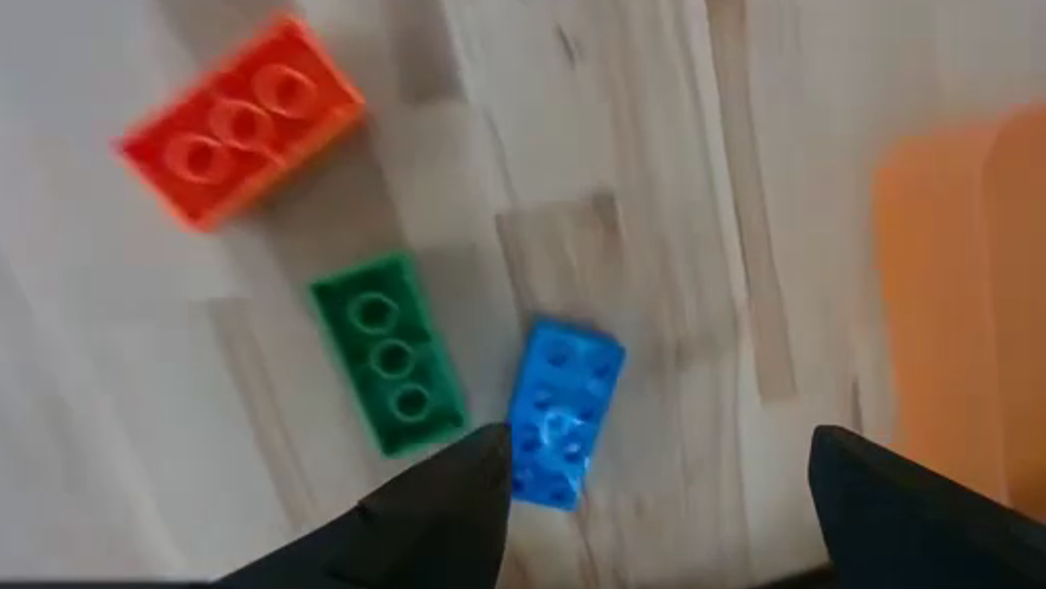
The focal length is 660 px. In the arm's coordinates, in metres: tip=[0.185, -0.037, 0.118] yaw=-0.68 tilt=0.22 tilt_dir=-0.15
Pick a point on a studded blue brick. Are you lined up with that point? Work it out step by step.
Studded blue brick: at (565, 413)
Where the gripper would land: (570, 307)
Offset right in the picture ≈ -0.005 m
Offset up in the picture ≈ -0.035 m
Picture right, in the arm's axes = (cos(yaw), sin(yaw)) = (cos(-0.68), sin(-0.68)) = (0.778, -0.629)
Picture up, in the arm's axes = (-sin(yaw), cos(yaw)) = (0.629, 0.778)
Move = offset right × picture right + offset up × picture up = -0.005 × (0.778, -0.629) + (-0.035) × (0.629, 0.778) = (-0.026, -0.024) m
Goal = tip + move = (0.185, -0.037) + (-0.026, -0.024) = (0.159, -0.061) m
Length of the move = √((-0.026)² + (-0.024)²) = 0.035 m
Lined up (within 0.02 m)? 0.035 ≥ 0.02, so no
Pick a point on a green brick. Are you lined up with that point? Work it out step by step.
Green brick: at (389, 355)
Where the gripper would land: (570, 307)
Offset right in the picture ≈ -0.064 m
Offset up in the picture ≈ -0.010 m
Picture right, in the arm's axes = (cos(yaw), sin(yaw)) = (cos(-0.68), sin(-0.68)) = (0.778, -0.629)
Picture up, in the arm's axes = (-sin(yaw), cos(yaw)) = (0.629, 0.778)
Move = offset right × picture right + offset up × picture up = -0.064 × (0.778, -0.629) + (-0.010) × (0.629, 0.778) = (-0.056, 0.032) m
Goal = tip + move = (0.185, -0.037) + (-0.056, 0.032) = (0.129, -0.005) m
Length of the move = √((-0.056)² + 0.032²) = 0.064 m
Lined up (within 0.02 m)? 0.064 ≥ 0.02, so no
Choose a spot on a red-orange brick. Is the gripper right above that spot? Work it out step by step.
Red-orange brick: at (241, 120)
Where the gripper would land: (570, 307)
Offset right in the picture ≈ -0.099 m
Offset up in the picture ≈ 0.063 m
Picture right, in the arm's axes = (cos(yaw), sin(yaw)) = (cos(-0.68), sin(-0.68)) = (0.778, -0.629)
Picture up, in the arm's axes = (-sin(yaw), cos(yaw)) = (0.629, 0.778)
Move = offset right × picture right + offset up × picture up = -0.099 × (0.778, -0.629) + 0.063 × (0.629, 0.778) = (-0.037, 0.111) m
Goal = tip + move = (0.185, -0.037) + (-0.037, 0.111) = (0.148, 0.074) m
Length of the move = √((-0.037)² + 0.111²) = 0.117 m
Lined up (within 0.02 m)? 0.117 ≥ 0.02, so no
